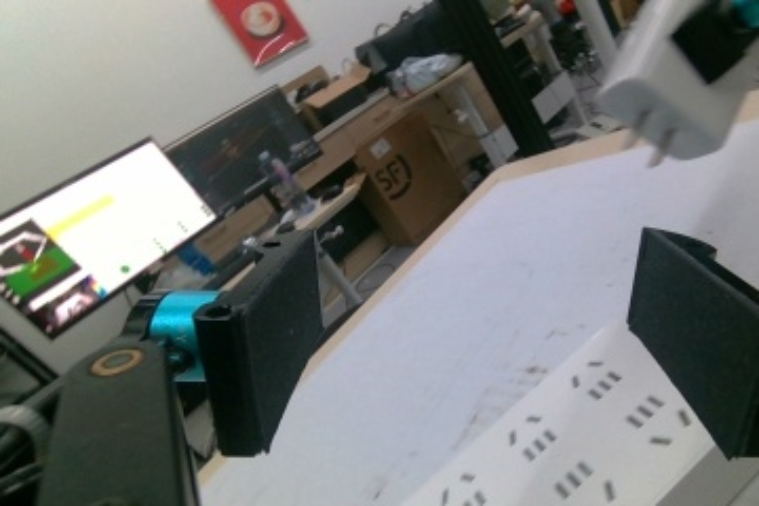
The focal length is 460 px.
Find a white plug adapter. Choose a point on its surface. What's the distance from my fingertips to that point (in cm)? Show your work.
Where the fingertips would meet: pixel (477, 261), depth ≈ 11.2 cm
White plug adapter: pixel (677, 110), depth ≈ 15.8 cm
Forward = object depth − fingertip depth = 15.8 − 11.2 = 4.6 cm
Right of the fingertips ≈ 7.4 cm
Down from the fingertips ≈ -5.2 cm
Distance = √(forward² + right² + down²) = √(4.6² + 7.4² + (-5.2)²) = 10.1 cm
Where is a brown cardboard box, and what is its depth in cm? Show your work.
Position in the image: (412, 190)
Edges: (369, 207), (445, 157)
Span in pixels = √((445 − 369)² + (207 − 157)²) = 91 px
Physical span ≈ 60.2 cm
Depth = focal length × physical span ÷ span in pixels = 460 × 60.2 ÷ 91 = 304.3 cm
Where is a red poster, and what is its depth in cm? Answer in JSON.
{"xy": [270, 32], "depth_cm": 323.1}
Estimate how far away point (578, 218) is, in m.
0.435
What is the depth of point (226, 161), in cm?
173.0
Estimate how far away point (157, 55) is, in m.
2.822
